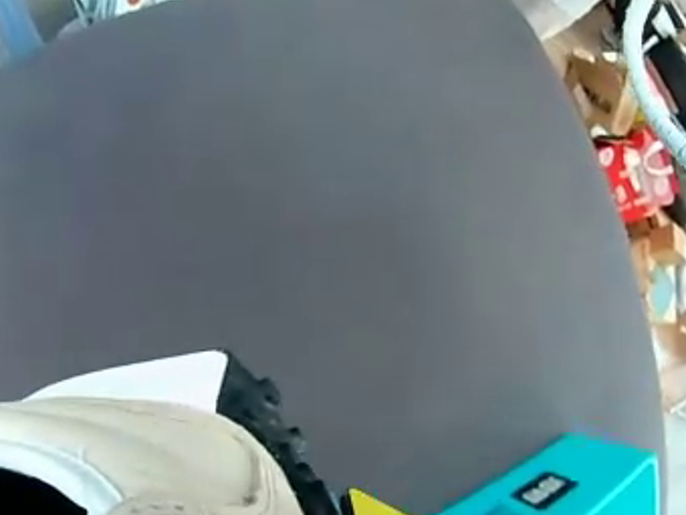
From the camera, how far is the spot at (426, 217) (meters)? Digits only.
0.440

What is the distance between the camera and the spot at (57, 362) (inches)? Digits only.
12.4

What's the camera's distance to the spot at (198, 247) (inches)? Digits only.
14.6

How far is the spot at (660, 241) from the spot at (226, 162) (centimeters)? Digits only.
170.1

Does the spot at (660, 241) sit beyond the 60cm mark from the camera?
Yes

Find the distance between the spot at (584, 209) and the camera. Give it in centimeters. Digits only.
51.6

